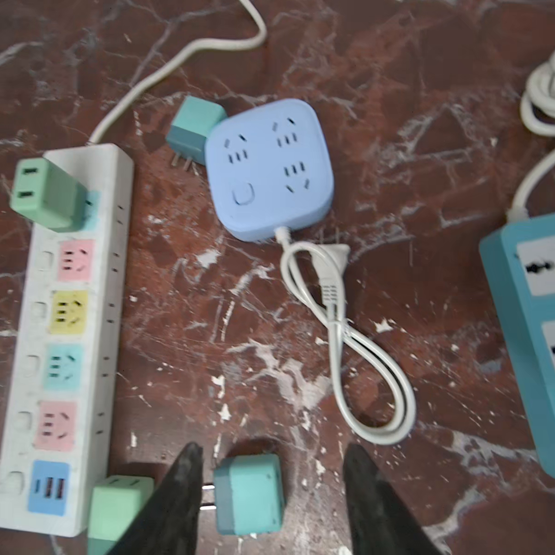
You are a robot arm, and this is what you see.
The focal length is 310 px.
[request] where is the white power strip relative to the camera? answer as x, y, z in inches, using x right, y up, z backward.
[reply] [-6.8, -5.5, -9.6]
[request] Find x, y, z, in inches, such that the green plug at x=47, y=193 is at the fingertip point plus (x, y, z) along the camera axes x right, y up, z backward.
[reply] [-6.6, 4.4, -5.7]
